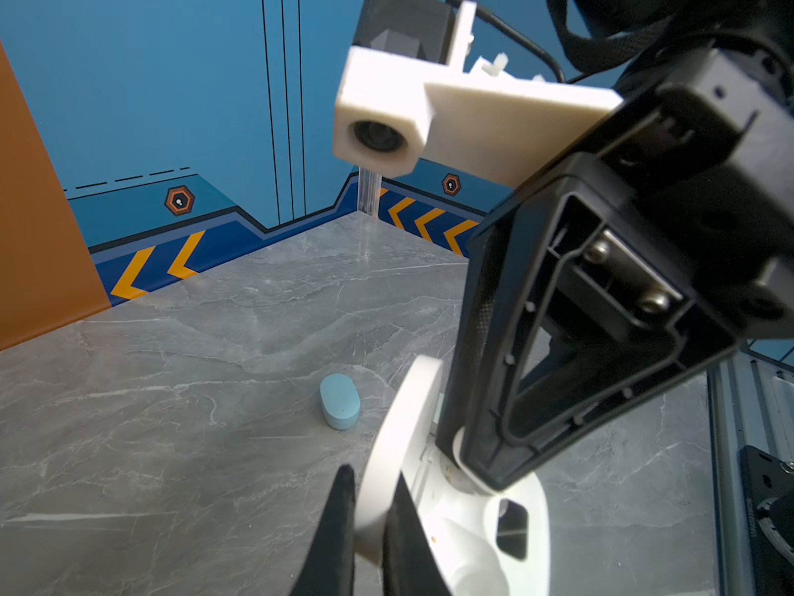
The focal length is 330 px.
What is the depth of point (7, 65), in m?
0.346
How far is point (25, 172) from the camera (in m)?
0.386
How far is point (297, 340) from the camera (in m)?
0.468
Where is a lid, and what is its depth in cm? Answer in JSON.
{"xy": [402, 428], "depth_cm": 8.6}
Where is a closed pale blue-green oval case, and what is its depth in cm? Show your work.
Location: (340, 401)
Endpoints: (321, 404), (359, 398)
Apparent span = sqrt((359 - 321)^2 + (404 - 398)^2) = 38 px
Actual span: about 4.2 cm
Distance = focal length * actual span / apparent span = 330 * 4.2 / 38 = 36.5 cm
